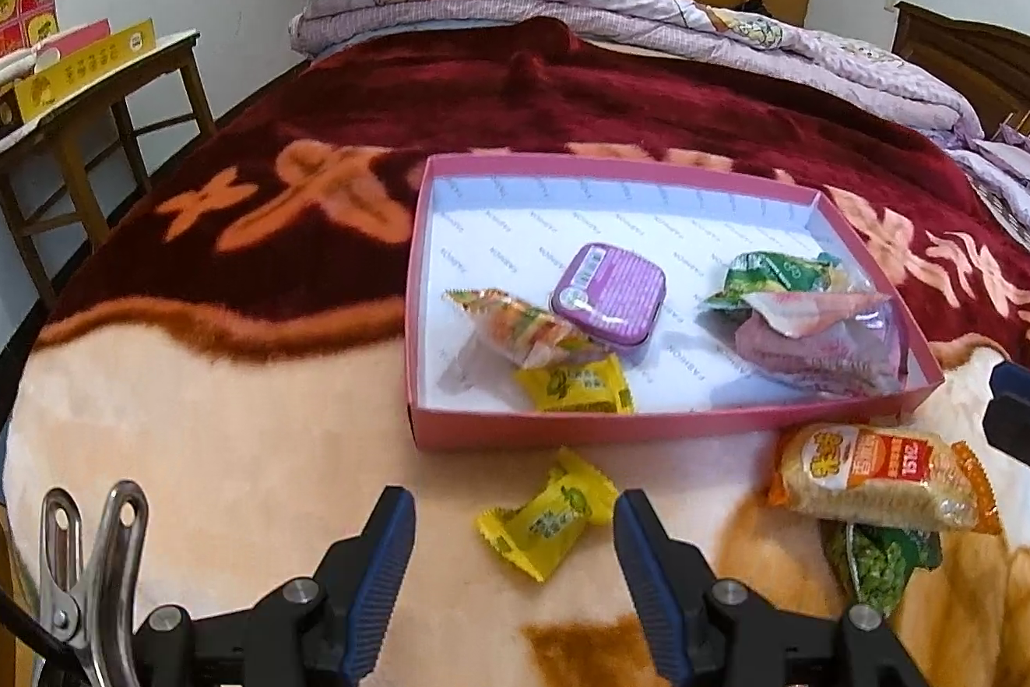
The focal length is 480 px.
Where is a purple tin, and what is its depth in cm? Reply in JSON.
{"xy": [609, 296], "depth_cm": 21.3}
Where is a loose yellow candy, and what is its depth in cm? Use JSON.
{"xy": [546, 522], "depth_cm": 15.4}
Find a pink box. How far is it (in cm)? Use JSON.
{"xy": [609, 430], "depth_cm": 17.2}
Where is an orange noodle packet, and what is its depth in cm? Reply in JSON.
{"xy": [881, 479], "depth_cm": 13.3}
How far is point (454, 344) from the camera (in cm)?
21.4
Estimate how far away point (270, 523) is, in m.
0.164
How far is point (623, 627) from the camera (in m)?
0.148
